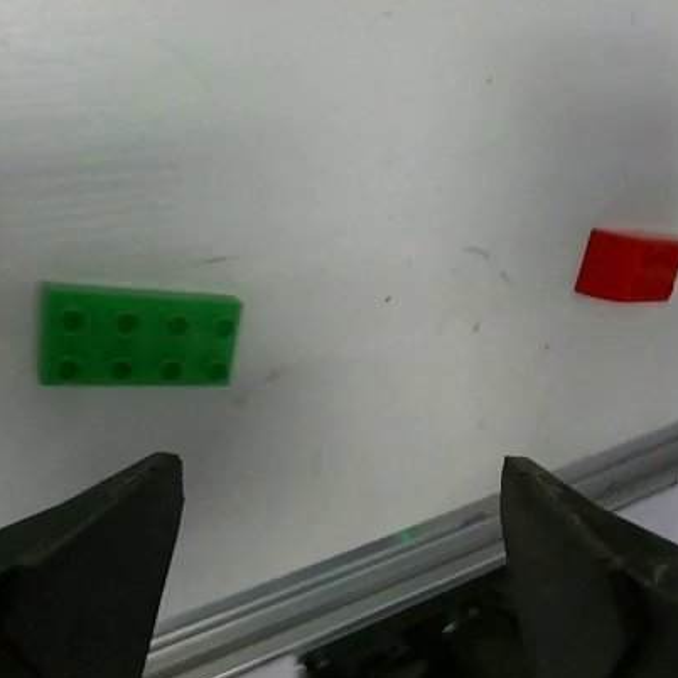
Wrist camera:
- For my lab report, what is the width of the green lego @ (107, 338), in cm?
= 3.2
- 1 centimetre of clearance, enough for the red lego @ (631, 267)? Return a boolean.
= False
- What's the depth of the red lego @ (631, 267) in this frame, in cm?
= 31.5
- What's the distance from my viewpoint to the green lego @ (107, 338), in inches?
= 8.3
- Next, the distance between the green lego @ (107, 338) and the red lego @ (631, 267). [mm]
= 239
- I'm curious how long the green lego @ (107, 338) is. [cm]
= 6.2
